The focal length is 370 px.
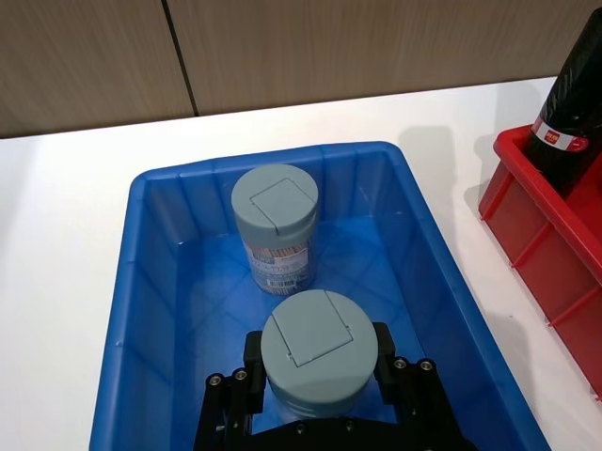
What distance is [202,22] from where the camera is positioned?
0.331 metres

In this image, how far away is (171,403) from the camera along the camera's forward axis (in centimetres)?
21.4

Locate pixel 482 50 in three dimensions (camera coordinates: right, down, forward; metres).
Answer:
(0.196, -0.187, 0.402)

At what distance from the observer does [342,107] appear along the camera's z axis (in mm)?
406

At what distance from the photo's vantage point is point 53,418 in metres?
0.218

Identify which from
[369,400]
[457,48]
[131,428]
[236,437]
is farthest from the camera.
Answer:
[457,48]

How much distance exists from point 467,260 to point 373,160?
0.108 metres

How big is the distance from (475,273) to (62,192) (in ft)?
1.167

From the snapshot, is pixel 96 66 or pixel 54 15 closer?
pixel 54 15

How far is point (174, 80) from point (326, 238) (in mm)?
228

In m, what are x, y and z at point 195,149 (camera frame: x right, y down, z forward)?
(-0.107, -0.070, 0.365)

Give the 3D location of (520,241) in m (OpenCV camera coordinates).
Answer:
(0.156, 0.014, 0.264)

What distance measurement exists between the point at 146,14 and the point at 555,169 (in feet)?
1.126

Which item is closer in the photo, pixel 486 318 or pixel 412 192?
pixel 412 192

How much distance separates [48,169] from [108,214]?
94 millimetres

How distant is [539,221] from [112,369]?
259mm

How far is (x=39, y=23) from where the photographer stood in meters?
0.310

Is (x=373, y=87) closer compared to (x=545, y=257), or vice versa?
(x=545, y=257)

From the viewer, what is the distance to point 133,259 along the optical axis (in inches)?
7.74

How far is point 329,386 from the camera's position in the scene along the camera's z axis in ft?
0.503

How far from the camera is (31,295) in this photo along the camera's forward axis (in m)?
0.268

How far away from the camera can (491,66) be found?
16.55 inches

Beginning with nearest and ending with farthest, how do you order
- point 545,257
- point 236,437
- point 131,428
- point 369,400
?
point 236,437
point 131,428
point 369,400
point 545,257
